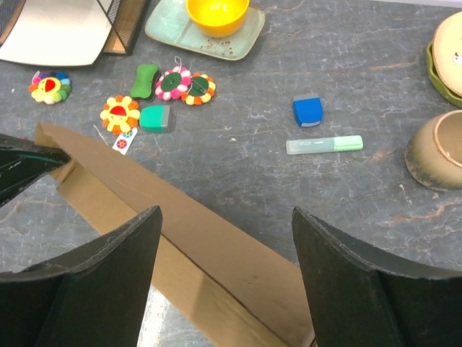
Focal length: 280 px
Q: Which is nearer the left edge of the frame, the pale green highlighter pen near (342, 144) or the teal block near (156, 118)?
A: the teal block
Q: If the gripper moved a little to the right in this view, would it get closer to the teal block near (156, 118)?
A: no
